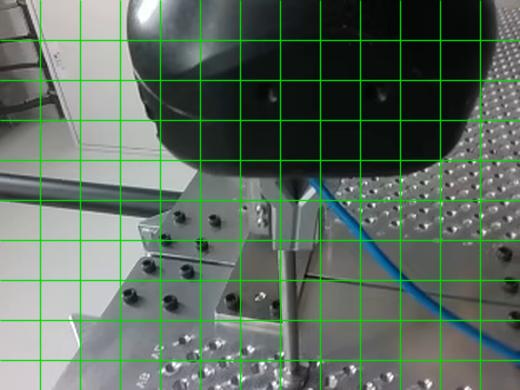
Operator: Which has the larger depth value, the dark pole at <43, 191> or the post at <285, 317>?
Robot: The dark pole.
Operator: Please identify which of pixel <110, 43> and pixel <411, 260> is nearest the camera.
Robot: Pixel <411, 260>.
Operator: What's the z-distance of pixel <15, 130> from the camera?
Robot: Approx. 210.1 cm.
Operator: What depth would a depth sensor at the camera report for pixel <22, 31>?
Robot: Approx. 194.8 cm.
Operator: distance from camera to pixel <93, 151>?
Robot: Approx. 190.6 cm.
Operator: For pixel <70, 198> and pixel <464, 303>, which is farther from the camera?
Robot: Pixel <70, 198>.
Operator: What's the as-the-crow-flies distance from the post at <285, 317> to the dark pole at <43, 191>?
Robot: Approx. 35.7 cm.
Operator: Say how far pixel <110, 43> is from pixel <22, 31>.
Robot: Approx. 56.8 cm.
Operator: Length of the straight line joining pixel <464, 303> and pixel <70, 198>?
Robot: Approx. 37.5 cm.
